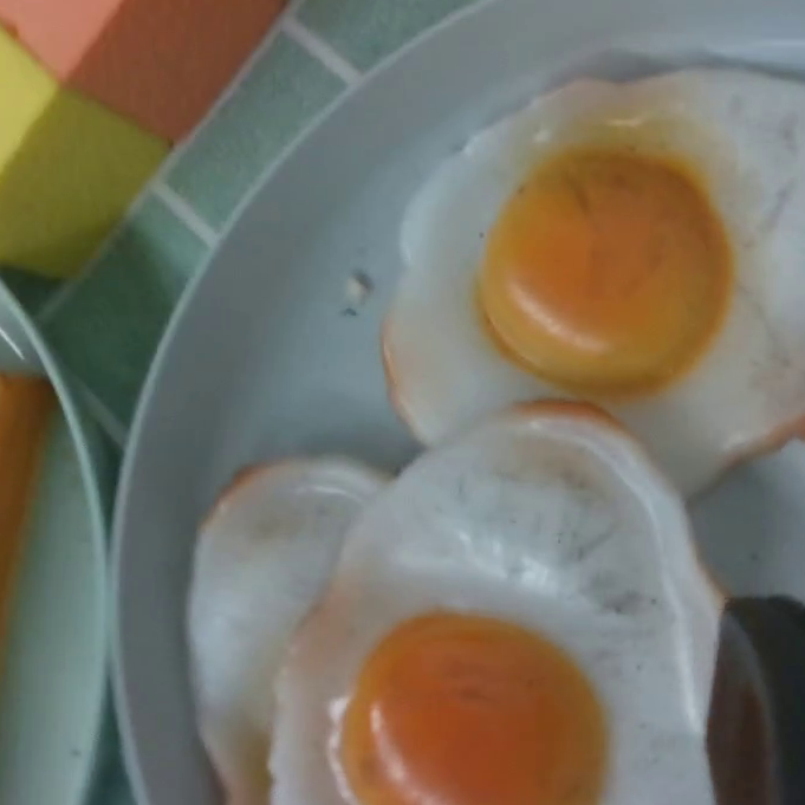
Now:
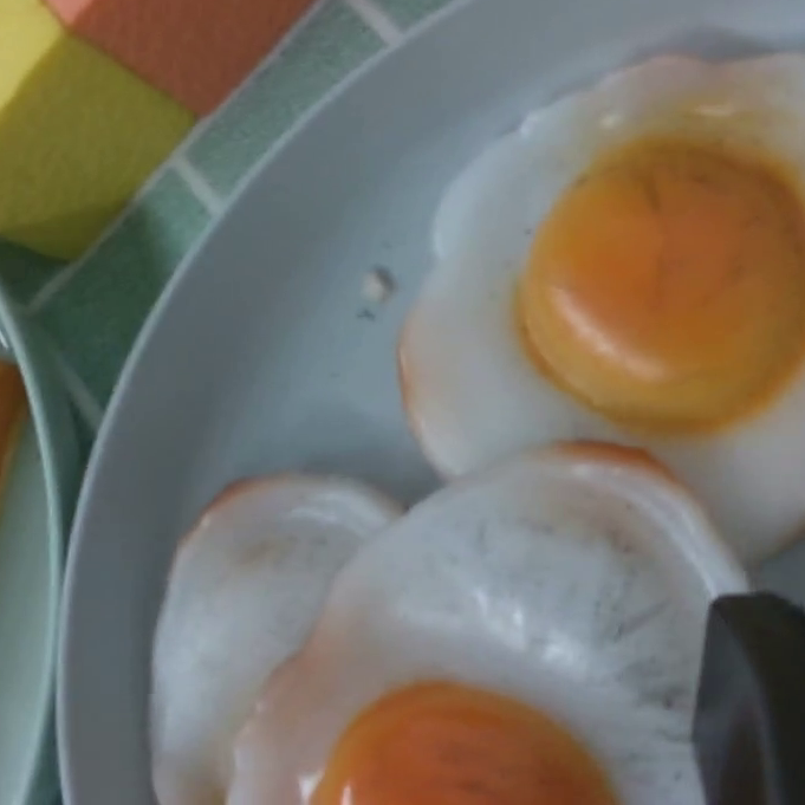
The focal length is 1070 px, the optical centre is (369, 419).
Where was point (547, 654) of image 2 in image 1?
[524, 579]
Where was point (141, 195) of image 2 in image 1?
[128, 217]
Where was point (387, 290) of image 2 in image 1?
[365, 290]
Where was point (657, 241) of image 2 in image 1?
[589, 236]
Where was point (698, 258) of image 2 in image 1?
[623, 247]
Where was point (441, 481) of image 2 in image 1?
[423, 447]
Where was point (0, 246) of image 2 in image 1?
[11, 272]
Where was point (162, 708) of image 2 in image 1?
[200, 665]
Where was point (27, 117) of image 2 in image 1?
[34, 162]
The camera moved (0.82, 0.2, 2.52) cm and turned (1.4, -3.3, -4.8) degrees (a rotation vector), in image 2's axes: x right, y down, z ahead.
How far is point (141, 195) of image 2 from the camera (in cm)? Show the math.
Match in image 1: (128, 217)
Lens distortion: small
Without the rotation = (128, 217) rotated by (-1.4, 3.3, 4.8) degrees = (209, 229)
Shift in x = 209 - 141 = 68 px
Pixels from centre = 209 - 369 = -160 px
Depth = (focal length * move right - pixels from centre * move ahead) / shift = (1070 * 0.82 - (-160) * 2.52) / 68 = (877.4 - (-403.2)) / 68 = 1280.6 / 68 = 18.8 cm
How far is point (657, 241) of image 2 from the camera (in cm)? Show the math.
Match in image 1: (589, 236)
Lens distortion: small
Without the rotation = (589, 236) rotated by (-1.4, 3.3, 4.8) degrees = (667, 282)
Shift in y = 282 - 241 = 41 px
Pixels from centre = 282 - 419 = -137 px
Depth = (focal length * move down - pixels from centre * move ahead) / shift = (1070 * 0.2 - (-137) * 2.52) / 41 = (214 - (-345.24)) / 41 = 559.24 / 41 = 13.6 cm
